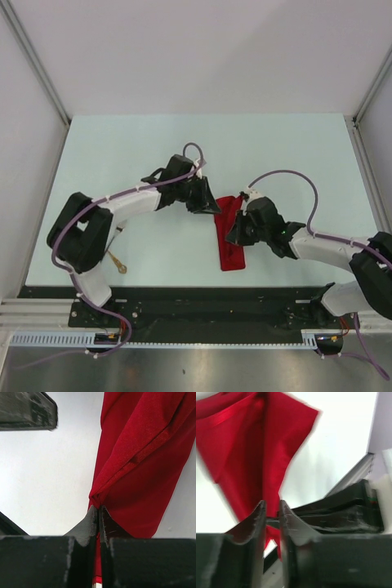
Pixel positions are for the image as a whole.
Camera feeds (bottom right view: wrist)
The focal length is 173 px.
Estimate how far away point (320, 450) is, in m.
0.35
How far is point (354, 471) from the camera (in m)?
0.56
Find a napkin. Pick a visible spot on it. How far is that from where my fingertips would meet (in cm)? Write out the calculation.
Where the fingertips would meet: at (271, 500), depth: about 14.9 cm
Napkin: at (250, 442), depth: about 19.3 cm
Ahead = object depth - fingertip depth = 19.3 - 14.9 = 4.4 cm
Right of the fingertips: about -2.3 cm
Down from the fingertips: about -6.0 cm
Straight-line distance = sqrt(ahead^2 + right^2 + down^2) = sqrt(4.4^2 + (-2.3)^2 + (-6.0)^2) = 7.8 cm
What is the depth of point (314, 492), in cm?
39.8
